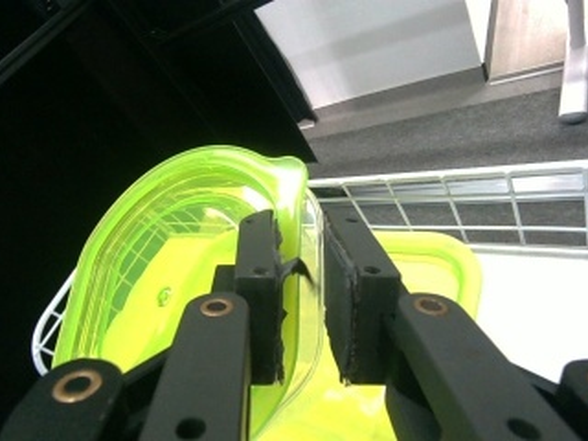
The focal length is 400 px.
Quick one: the point at [85, 111] or the point at [552, 83], which is farther out from the camera? The point at [552, 83].
Which is further into the scene, the point at [337, 87] or the point at [10, 256]? The point at [337, 87].
Estimate how far the point at [10, 256] lies from the point at [85, 111] in the physical scene. Roughly 46 cm.
Need depth of the point at [407, 248] from the camera. Roughly 17 cm.
For this image, determine the depth of the point at [87, 43]. Roughly 112 cm.
Say the depth of the point at [61, 158]. Roughly 109 cm.
